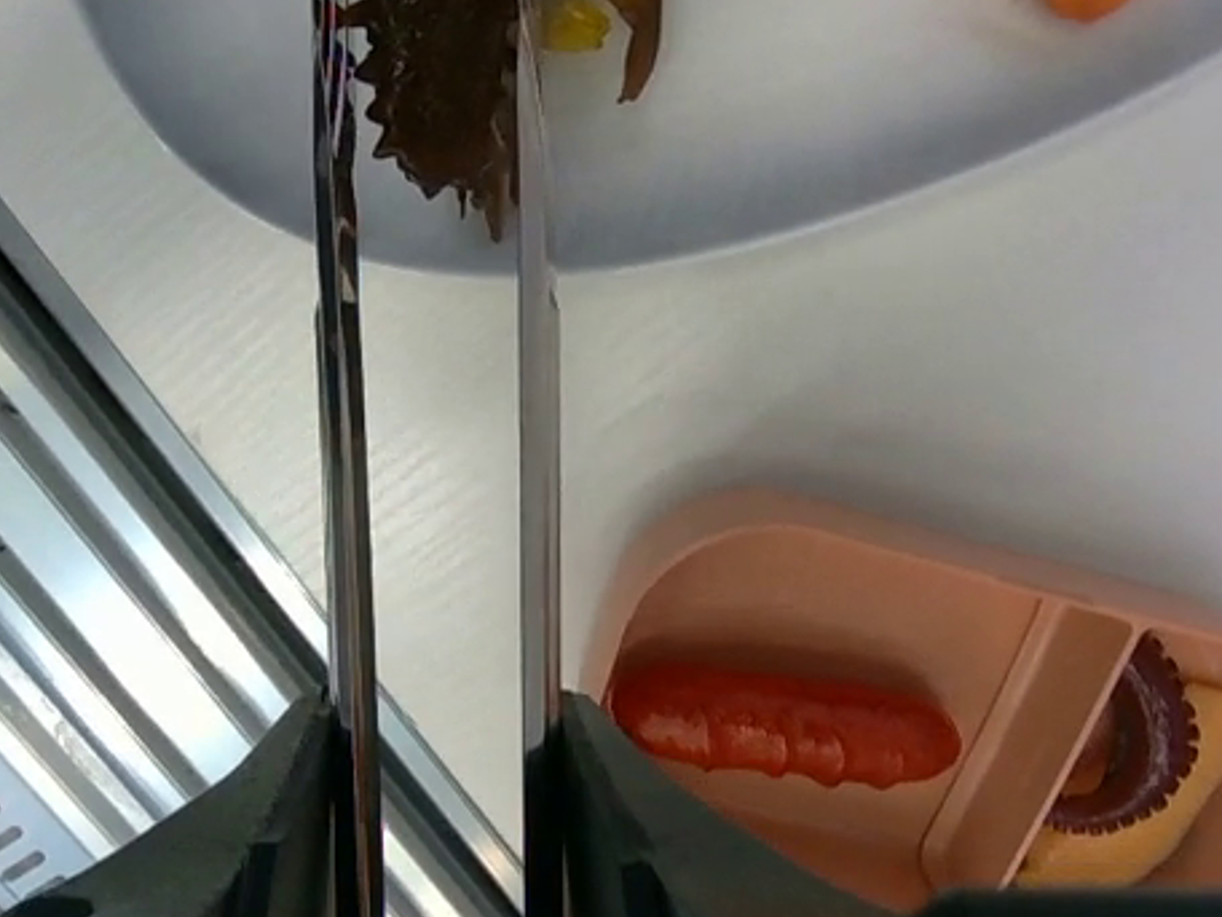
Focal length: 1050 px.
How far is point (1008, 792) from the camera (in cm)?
28.6
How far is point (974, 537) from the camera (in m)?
0.284
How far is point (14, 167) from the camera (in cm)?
26.6
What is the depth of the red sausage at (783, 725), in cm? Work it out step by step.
Real size ~ 2.5 cm
Edges: (777, 776), (790, 680)
Size in the image = sqrt((790 - 777)**2 + (776 - 680)**2) = 97 px
Distance = focal length * real size / size in the image = 1050 * 2.5 / 97 = 27.1 cm
